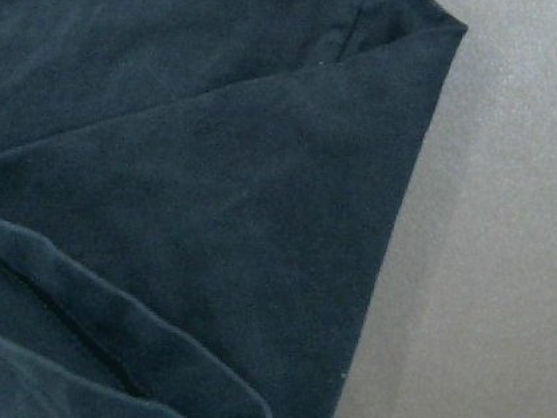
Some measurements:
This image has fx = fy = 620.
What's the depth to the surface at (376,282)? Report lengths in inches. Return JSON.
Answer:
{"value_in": 7.2}
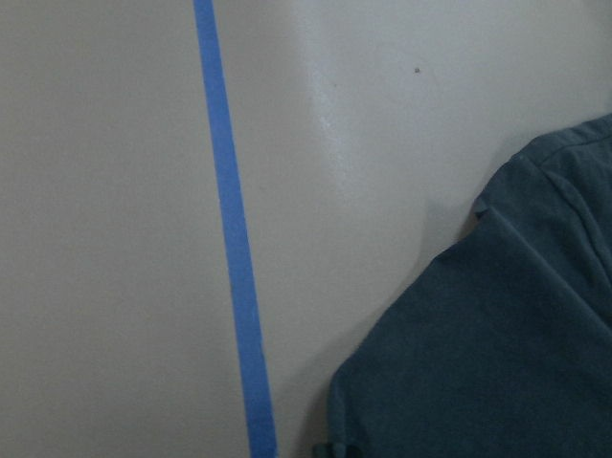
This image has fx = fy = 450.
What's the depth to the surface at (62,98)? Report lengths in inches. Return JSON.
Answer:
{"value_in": 7.6}
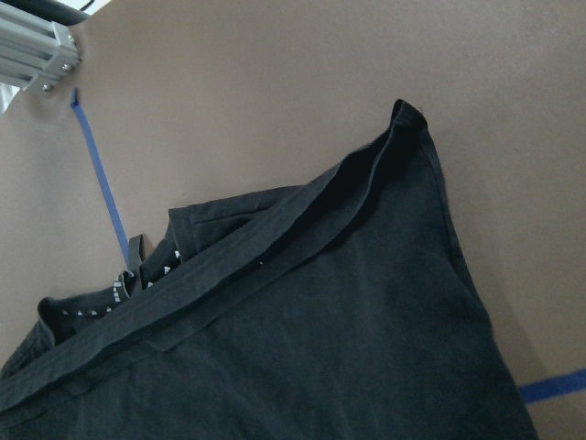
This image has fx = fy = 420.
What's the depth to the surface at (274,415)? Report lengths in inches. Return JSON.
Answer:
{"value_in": 11.5}
